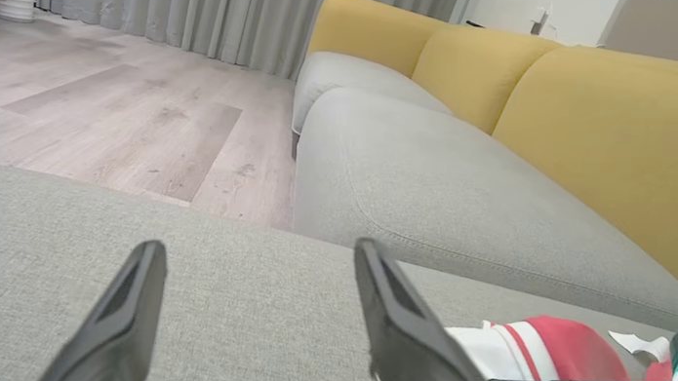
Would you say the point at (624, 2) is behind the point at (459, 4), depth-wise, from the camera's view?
no
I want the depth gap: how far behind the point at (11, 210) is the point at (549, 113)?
The point at (549, 113) is 3.6 ft farther back.
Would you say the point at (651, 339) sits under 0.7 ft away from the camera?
no
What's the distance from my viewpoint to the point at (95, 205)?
The camera is 1.2 ft from the point at (95, 205).
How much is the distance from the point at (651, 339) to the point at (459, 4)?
approx 10.9 ft
